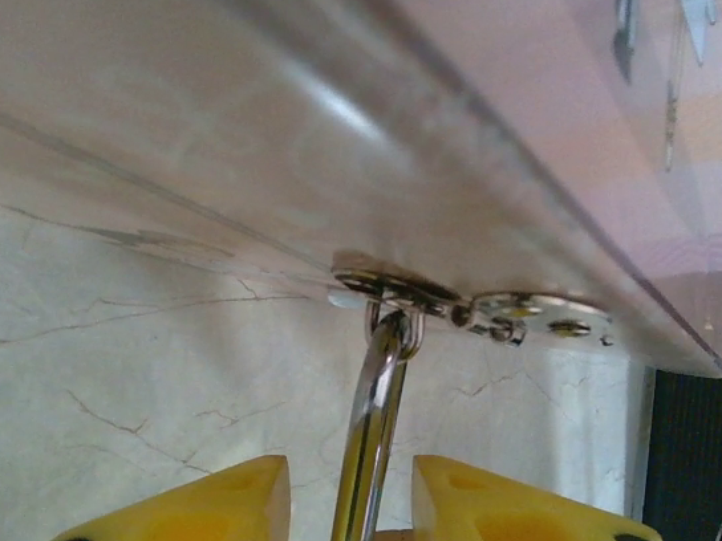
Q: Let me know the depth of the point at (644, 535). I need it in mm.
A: 63 mm.
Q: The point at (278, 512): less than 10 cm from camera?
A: Yes.
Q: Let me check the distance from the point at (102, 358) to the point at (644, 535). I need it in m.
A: It's about 0.090 m.
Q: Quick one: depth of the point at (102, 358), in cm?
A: Somewhere near 9.5 cm.
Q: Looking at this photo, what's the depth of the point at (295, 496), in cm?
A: I'd say 13.5 cm.
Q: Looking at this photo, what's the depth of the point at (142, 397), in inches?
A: Around 4.0 in.
